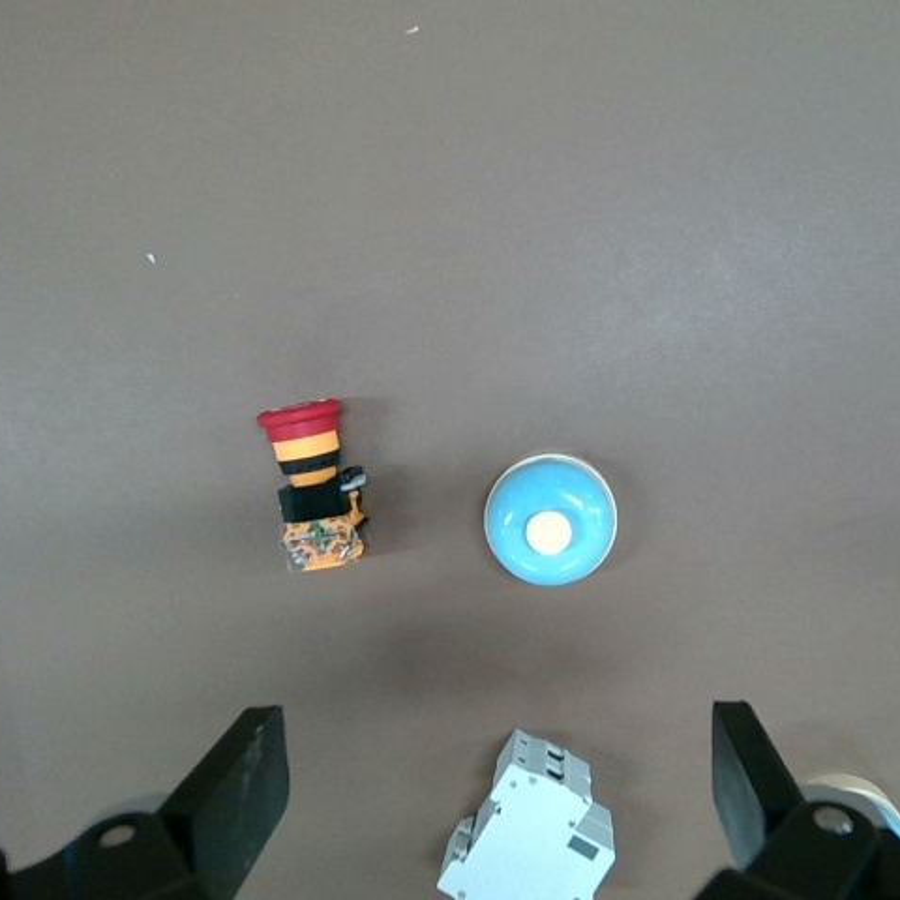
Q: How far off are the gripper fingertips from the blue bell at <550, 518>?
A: 0.158 m
